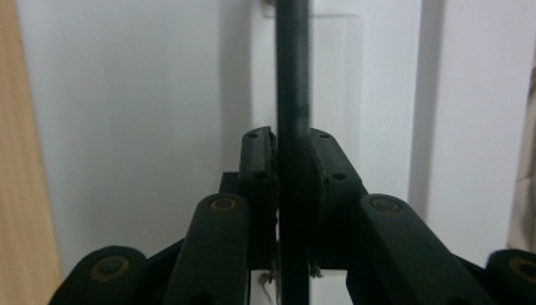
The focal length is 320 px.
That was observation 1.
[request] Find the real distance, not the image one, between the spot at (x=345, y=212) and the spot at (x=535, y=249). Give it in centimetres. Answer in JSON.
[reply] {"result_cm": 35.7}
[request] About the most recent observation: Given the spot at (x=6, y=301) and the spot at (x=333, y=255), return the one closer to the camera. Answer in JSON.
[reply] {"result": "spot at (x=333, y=255)"}
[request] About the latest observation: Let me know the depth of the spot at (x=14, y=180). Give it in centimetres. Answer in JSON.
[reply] {"result_cm": 25.5}
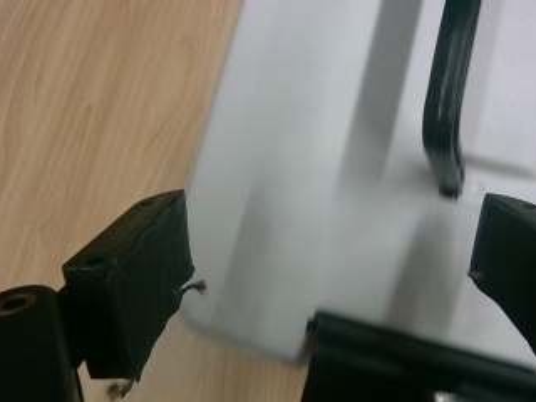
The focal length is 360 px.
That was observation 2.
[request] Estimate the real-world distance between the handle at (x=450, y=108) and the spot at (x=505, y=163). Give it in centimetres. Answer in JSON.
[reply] {"result_cm": 5.0}
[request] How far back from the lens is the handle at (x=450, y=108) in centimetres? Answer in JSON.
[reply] {"result_cm": 8.0}
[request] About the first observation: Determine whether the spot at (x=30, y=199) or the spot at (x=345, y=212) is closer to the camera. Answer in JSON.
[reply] {"result": "spot at (x=345, y=212)"}
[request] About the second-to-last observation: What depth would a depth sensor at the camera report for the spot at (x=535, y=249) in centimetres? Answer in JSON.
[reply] {"result_cm": 32.8}
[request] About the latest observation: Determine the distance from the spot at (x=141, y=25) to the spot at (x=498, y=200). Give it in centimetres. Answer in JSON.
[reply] {"result_cm": 30.2}
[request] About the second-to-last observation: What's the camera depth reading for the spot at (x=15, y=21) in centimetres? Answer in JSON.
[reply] {"result_cm": 22.7}
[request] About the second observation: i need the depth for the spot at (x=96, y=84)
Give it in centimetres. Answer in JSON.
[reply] {"result_cm": 29.8}
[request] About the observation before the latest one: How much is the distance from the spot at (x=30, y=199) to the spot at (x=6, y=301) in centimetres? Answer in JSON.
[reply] {"result_cm": 10.4}
